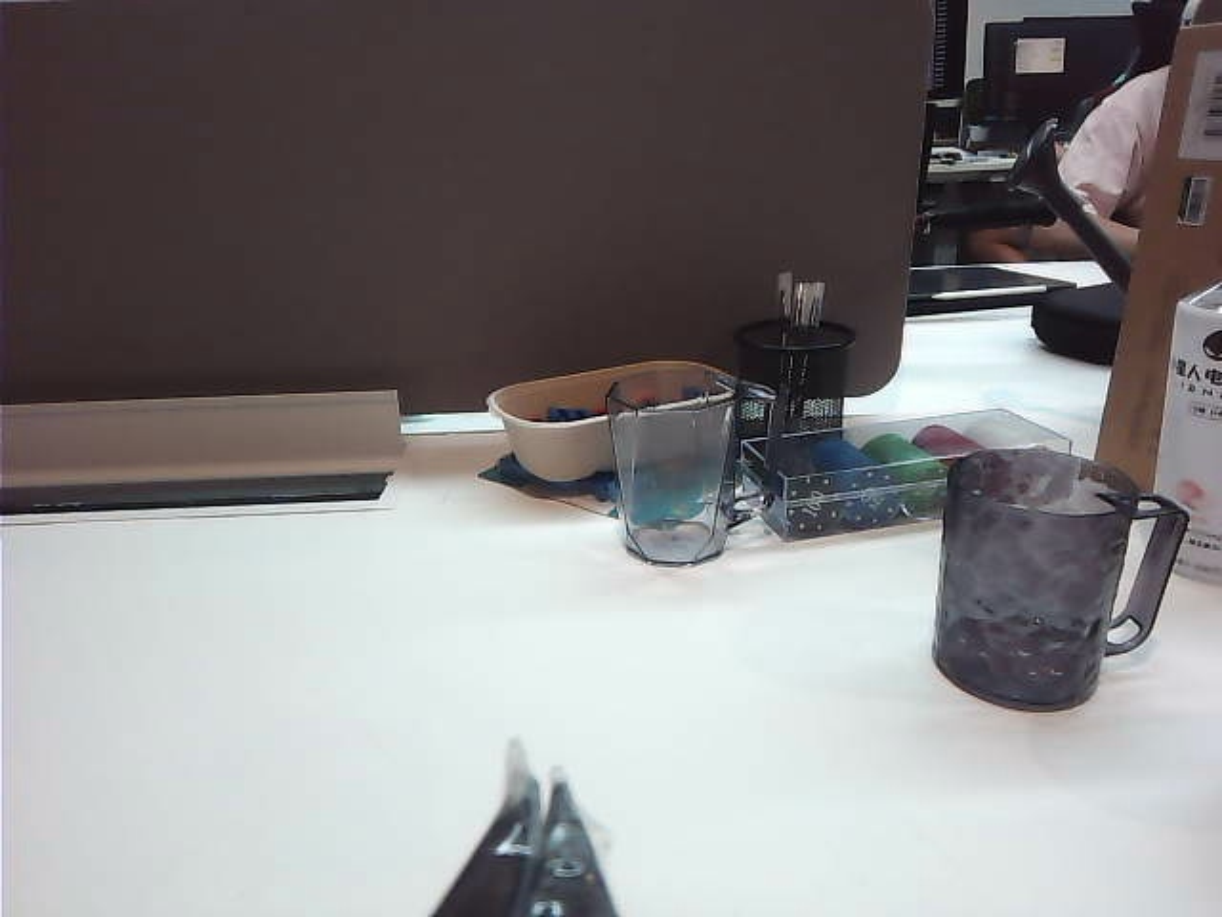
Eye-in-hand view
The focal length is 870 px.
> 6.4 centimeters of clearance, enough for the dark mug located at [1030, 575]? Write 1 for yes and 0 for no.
0
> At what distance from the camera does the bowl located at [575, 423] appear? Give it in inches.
22.9 inches
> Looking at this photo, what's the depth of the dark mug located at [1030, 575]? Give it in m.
0.369 meters
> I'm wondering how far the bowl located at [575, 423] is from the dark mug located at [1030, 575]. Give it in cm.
30.4 centimeters
